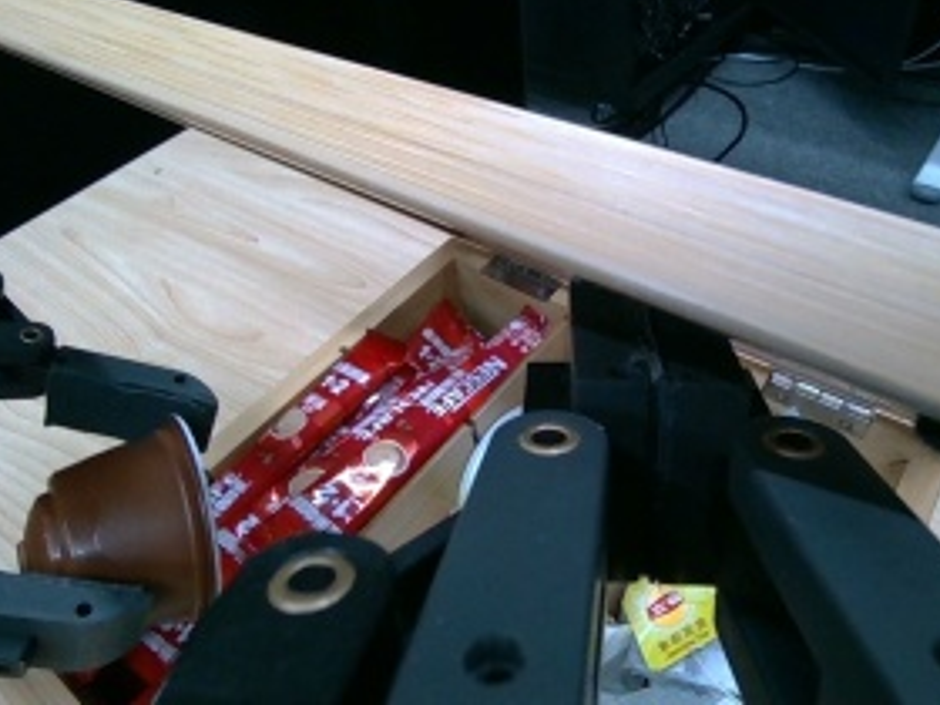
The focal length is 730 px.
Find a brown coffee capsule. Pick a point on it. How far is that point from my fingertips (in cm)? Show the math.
Where the fingertips would meet: at (627, 344), depth ≈ 11.2 cm
Brown coffee capsule: at (119, 518), depth ≈ 15.8 cm
Ahead = object depth - fingertip depth = 15.8 - 11.2 = 4.6 cm
Right of the fingertips ≈ -10.7 cm
Down from the fingertips ≈ 4.1 cm
Distance = sqrt(ahead^2 + right^2 + down^2) = sqrt(4.6^2 + (-10.7)^2 + 4.1^2) = 12.3 cm
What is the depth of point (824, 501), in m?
0.065
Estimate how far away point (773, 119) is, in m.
1.712
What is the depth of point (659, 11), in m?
1.658
